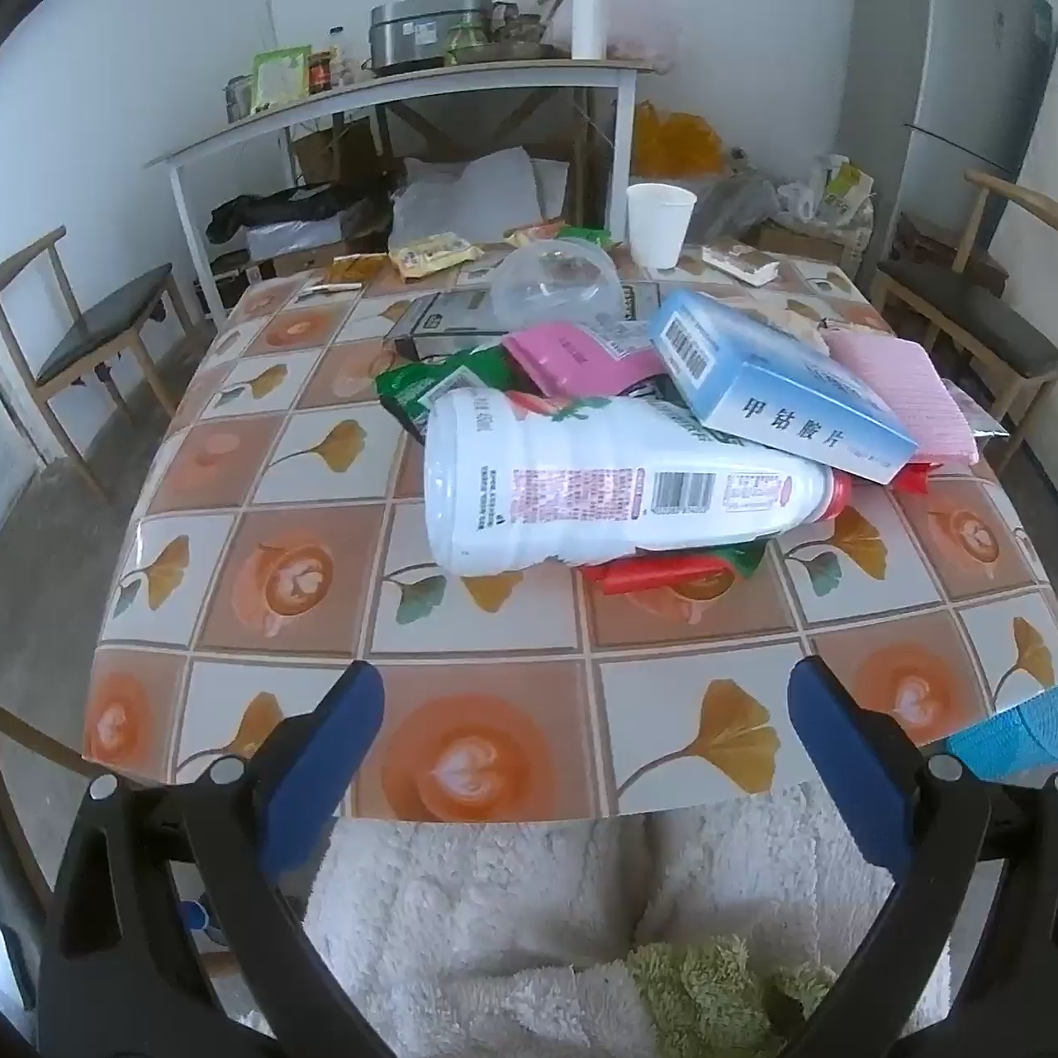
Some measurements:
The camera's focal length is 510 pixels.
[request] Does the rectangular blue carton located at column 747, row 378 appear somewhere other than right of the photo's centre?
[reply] No
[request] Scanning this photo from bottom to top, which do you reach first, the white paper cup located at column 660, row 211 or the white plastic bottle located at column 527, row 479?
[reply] The white plastic bottle
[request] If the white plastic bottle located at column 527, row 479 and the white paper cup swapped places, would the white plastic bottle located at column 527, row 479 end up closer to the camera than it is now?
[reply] No
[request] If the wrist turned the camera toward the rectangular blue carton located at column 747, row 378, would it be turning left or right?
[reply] Right
